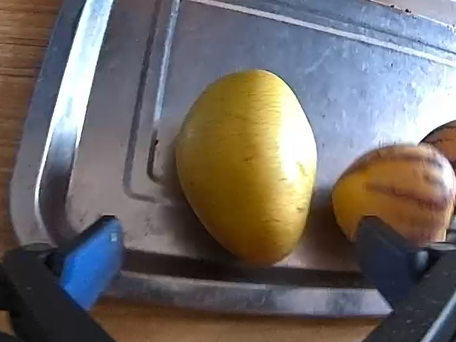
(1) Counting the striped fruit at [405, 184] and the yellow fruit at [243, 144], how many lie further right in the image than the yellow fruit at [243, 144]: one or none?
1) none
2) one
Solution: 2) one
(2) If you stood in front of the camera, facing it, which way, left or right, would you turn your head to look straight at the striped fruit at [405, 184]?
1) left
2) right
Solution: 1) left
